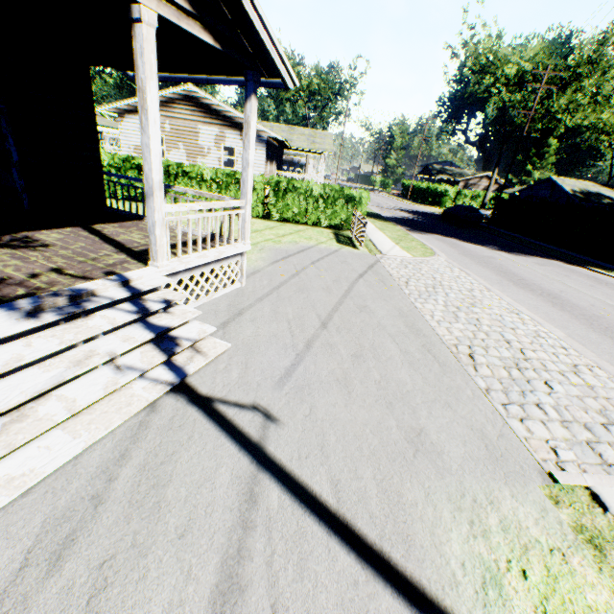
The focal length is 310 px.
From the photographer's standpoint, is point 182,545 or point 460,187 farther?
point 460,187

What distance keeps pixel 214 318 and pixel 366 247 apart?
9.50 meters

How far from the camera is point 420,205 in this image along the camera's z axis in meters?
43.2

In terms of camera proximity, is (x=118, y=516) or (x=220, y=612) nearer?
(x=220, y=612)

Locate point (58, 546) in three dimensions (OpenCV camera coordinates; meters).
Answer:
(-1.97, 1.90, 2.43)

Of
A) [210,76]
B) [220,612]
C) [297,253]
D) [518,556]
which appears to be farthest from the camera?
[297,253]

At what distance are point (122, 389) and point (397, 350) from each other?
180 inches

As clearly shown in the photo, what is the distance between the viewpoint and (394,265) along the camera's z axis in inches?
461

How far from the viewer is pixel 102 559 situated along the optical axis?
2395mm

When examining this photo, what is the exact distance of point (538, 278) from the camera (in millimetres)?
12969

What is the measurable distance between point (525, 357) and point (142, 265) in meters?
7.61

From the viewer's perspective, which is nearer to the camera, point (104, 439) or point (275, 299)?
point (104, 439)

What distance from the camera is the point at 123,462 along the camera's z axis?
3.13 m

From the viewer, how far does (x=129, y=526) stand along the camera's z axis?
2.63 m

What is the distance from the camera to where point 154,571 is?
2373mm

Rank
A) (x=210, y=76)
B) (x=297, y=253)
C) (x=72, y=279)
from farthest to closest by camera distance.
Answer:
(x=297, y=253) → (x=210, y=76) → (x=72, y=279)

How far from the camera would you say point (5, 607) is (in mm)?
2086

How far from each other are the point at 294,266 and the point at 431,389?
614cm

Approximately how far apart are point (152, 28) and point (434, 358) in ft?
21.9

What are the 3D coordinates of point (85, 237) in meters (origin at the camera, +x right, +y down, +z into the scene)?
(-4.65, -1.46, 6.46)

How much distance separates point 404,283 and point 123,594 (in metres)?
9.26

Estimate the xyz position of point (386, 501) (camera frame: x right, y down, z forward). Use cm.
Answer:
(81, 199, 314)

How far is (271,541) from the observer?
8.75ft
